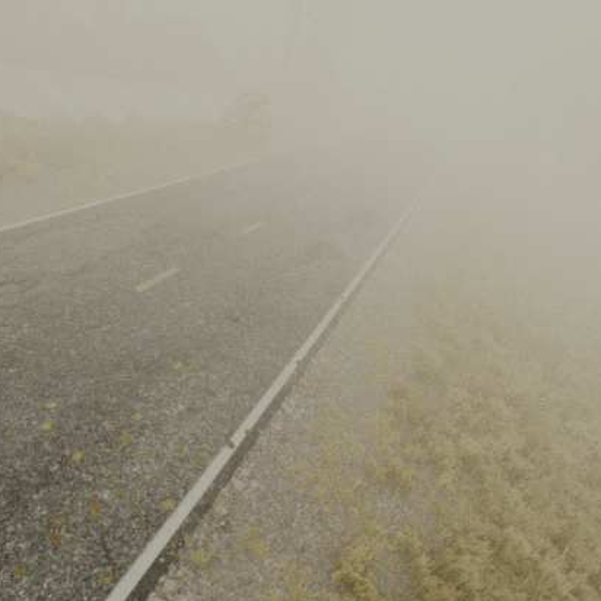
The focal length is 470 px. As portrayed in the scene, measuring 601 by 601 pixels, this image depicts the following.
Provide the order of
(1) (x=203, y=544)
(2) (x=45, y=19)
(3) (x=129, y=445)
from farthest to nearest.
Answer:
(2) (x=45, y=19) > (3) (x=129, y=445) > (1) (x=203, y=544)

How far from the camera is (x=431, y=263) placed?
17921mm

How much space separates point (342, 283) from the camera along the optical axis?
13589mm

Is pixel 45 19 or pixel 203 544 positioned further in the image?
pixel 45 19

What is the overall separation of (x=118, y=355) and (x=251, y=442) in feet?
9.06

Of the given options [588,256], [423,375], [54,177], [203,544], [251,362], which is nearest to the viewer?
[203,544]

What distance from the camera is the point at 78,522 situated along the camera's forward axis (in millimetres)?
5178

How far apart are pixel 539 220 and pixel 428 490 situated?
2821cm

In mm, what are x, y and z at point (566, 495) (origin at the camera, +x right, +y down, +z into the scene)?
(5022, 3714, 8825)

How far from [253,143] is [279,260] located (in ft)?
41.5

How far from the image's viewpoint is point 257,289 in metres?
11.5

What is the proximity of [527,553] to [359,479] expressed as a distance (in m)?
2.68

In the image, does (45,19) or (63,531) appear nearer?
(63,531)

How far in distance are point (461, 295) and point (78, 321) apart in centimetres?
1152

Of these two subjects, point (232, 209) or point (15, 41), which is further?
point (15, 41)

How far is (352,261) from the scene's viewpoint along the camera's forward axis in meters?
15.2

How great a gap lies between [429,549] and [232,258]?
8333 millimetres

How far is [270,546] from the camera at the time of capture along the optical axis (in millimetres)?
5979

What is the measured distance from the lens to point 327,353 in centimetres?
1047

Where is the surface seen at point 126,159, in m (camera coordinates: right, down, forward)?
(-6.30, -4.99, 17.04)

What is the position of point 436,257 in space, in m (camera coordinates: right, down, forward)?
(5.25, -1.58, 18.82)
